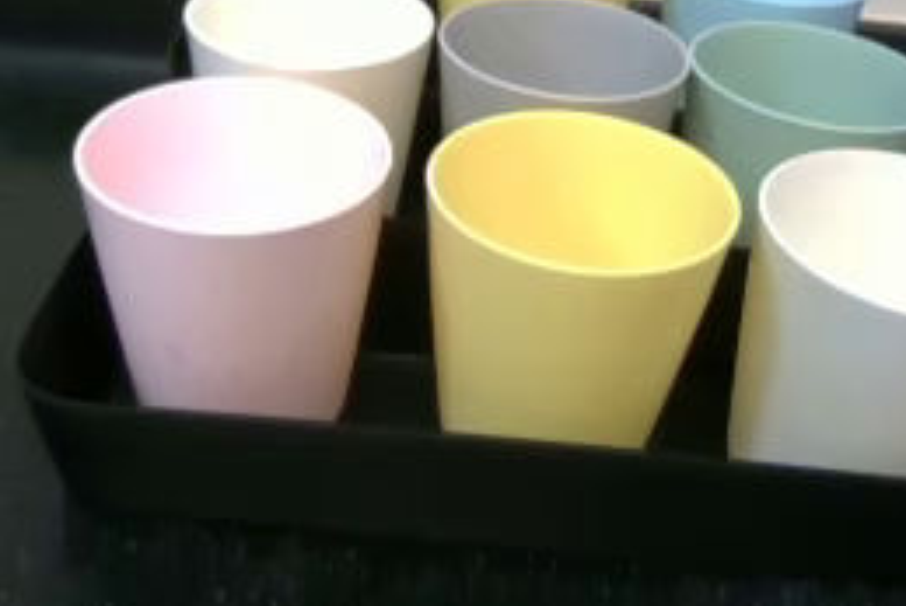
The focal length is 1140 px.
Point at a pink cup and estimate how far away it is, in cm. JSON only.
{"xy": [236, 246], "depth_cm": 25.4}
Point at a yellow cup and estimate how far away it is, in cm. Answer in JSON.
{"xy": [578, 278], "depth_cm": 25.2}
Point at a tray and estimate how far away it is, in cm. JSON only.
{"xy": [543, 502], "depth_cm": 27.9}
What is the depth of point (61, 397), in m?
0.27
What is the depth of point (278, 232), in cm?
25.4
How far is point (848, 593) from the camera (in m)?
0.29
